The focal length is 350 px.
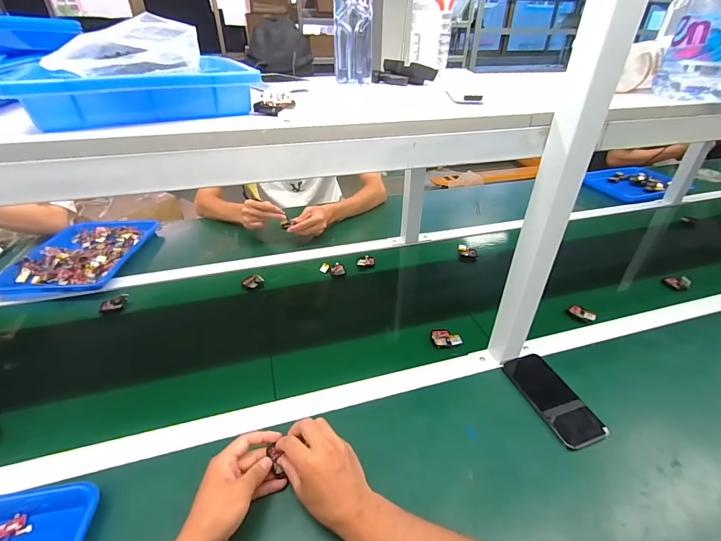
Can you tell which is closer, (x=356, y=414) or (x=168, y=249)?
(x=356, y=414)

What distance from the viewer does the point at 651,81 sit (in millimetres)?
516

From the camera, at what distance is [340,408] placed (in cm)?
55.4

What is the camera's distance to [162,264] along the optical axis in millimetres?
927

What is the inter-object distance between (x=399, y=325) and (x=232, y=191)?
0.770 meters

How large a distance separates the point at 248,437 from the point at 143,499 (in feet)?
0.542

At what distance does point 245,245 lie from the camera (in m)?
0.988

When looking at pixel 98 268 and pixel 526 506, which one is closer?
pixel 526 506

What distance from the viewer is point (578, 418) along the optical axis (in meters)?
0.527

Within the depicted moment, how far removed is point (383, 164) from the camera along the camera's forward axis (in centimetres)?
40.5

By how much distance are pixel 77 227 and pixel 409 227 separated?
2.923ft

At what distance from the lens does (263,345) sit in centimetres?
127.2

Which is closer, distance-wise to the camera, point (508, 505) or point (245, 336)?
point (508, 505)

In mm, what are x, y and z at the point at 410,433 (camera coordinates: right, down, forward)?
(74, 237, 522)

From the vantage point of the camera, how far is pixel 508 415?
1.748 ft

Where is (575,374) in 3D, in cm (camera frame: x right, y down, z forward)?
(39.7, 19.0, 65.0)

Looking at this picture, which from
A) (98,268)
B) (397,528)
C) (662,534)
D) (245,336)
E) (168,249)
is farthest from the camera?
(245,336)

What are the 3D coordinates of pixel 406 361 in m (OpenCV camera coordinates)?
(0.085, 0.169, 0.660)

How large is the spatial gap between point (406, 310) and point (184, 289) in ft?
1.944

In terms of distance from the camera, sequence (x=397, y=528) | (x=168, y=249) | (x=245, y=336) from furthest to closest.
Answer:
(x=245, y=336) → (x=168, y=249) → (x=397, y=528)

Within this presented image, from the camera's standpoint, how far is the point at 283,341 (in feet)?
4.393

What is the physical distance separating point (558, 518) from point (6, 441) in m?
0.754

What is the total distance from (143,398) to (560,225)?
0.703 meters
